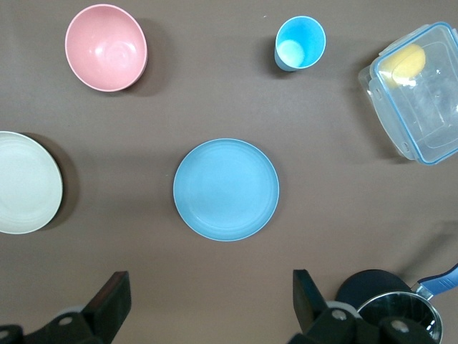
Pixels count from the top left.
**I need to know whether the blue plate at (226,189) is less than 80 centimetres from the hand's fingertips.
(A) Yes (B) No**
(A)

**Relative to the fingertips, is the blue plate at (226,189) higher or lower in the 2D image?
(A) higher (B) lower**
(A)

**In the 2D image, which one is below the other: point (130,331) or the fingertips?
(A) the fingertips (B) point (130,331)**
(B)

